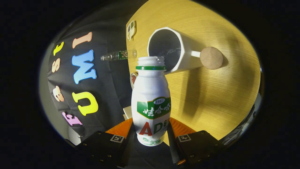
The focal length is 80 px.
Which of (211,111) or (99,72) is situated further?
(99,72)

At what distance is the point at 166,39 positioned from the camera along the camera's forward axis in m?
0.111

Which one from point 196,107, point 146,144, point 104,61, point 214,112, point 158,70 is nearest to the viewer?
point 158,70

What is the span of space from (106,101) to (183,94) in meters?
0.750

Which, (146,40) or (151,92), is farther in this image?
(146,40)

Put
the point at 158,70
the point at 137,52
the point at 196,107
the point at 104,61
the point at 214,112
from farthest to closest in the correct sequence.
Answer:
the point at 104,61, the point at 137,52, the point at 196,107, the point at 214,112, the point at 158,70

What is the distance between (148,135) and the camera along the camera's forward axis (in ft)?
0.319

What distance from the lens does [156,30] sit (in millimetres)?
86

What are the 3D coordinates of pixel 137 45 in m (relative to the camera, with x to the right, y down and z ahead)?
(-0.090, -0.285, 0.384)

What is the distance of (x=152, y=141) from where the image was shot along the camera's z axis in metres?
0.104

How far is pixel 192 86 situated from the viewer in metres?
0.203

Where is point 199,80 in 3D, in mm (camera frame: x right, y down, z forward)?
(124, -21, 180)

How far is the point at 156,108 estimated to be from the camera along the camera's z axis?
8.5 cm

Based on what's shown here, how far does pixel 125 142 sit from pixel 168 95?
0.085 meters

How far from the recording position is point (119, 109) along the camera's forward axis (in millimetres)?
768

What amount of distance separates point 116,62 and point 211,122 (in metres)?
0.841

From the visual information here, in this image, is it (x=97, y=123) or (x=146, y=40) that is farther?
(x=97, y=123)

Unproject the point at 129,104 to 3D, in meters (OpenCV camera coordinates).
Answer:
(-0.262, 0.212, 0.815)

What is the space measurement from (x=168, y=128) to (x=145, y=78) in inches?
3.83

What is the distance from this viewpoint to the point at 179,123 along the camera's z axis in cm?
10.9

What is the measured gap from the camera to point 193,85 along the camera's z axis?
19.8cm

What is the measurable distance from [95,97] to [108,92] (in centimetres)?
15.8

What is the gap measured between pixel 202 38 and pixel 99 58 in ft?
2.639
